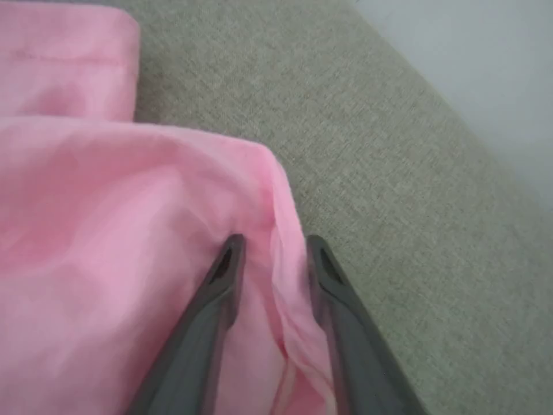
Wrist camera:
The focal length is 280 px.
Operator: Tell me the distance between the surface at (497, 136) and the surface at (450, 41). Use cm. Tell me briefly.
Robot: The surface at (497, 136) and the surface at (450, 41) sit about 11.4 centimetres from each other.
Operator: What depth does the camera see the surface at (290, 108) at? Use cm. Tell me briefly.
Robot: Looking through the camera, the surface at (290, 108) is about 13.9 centimetres away.
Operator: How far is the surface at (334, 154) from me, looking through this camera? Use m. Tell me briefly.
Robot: Measured from the camera, the surface at (334, 154) is 0.141 metres away.
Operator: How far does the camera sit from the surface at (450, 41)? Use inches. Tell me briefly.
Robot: The surface at (450, 41) is at a depth of 10.3 inches.
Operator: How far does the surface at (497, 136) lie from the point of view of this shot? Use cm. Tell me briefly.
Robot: Relative to the camera, the surface at (497, 136) sits at a depth of 29.8 centimetres.
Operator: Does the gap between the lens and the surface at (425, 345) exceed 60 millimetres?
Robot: yes
